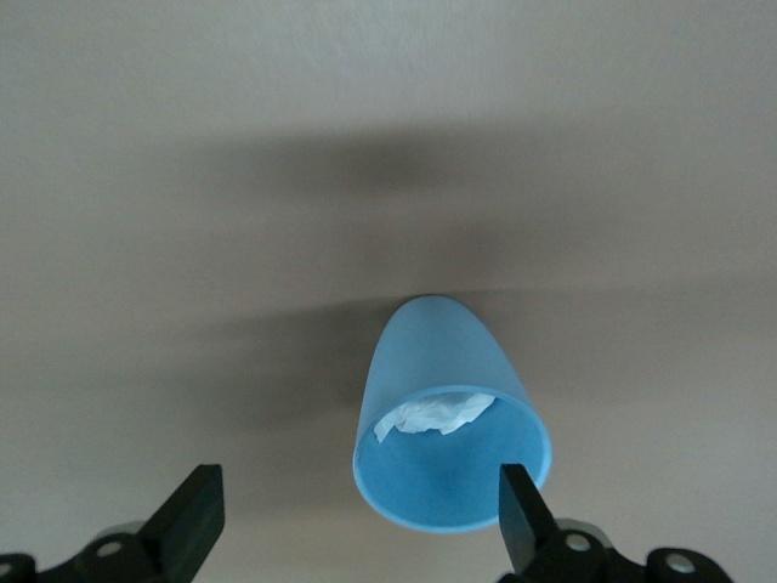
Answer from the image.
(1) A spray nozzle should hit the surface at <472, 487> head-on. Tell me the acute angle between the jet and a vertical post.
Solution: 87 degrees
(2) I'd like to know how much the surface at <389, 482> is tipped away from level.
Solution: 89 degrees
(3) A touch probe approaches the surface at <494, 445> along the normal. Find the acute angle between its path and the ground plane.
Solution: 10 degrees
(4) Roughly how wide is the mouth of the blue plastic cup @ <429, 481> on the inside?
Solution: 0.075 metres
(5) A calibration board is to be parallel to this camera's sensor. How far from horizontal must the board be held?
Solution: 24 degrees
